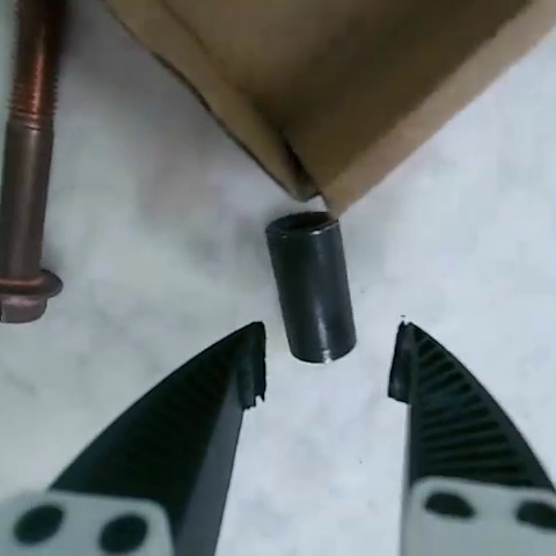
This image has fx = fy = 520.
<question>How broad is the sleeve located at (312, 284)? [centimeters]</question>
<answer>1.9 centimeters</answer>
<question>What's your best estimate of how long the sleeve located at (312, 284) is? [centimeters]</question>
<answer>4.0 centimeters</answer>
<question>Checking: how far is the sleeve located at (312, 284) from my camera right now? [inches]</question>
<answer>5.2 inches</answer>
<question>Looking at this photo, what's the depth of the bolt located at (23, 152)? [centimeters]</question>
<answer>12.4 centimeters</answer>
